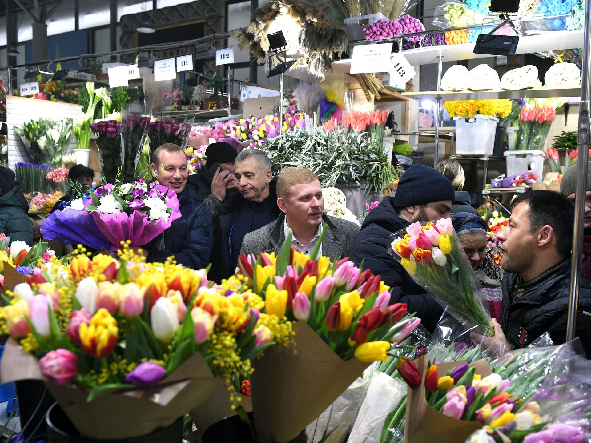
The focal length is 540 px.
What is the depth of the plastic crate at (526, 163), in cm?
459.0
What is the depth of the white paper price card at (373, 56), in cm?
360.2
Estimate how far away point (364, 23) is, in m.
4.184
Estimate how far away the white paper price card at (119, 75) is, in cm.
460.9
